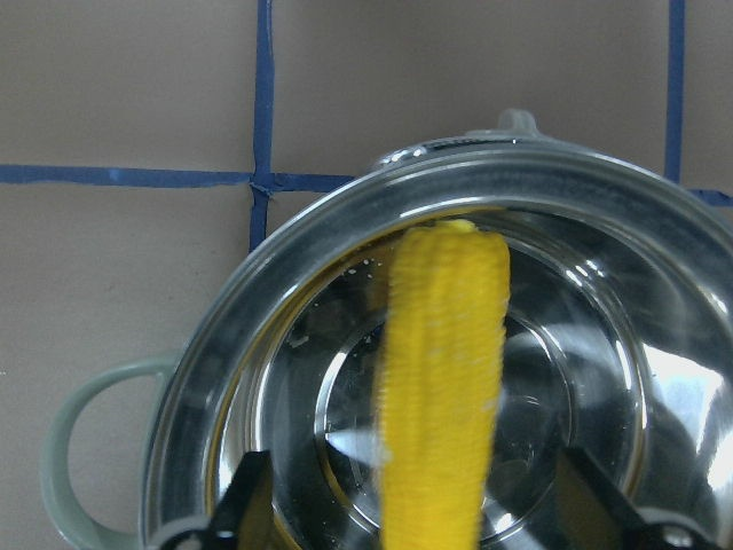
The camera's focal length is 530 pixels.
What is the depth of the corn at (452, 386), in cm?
21.9
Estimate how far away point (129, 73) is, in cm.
28.8
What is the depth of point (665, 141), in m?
0.316
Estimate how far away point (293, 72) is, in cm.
29.6
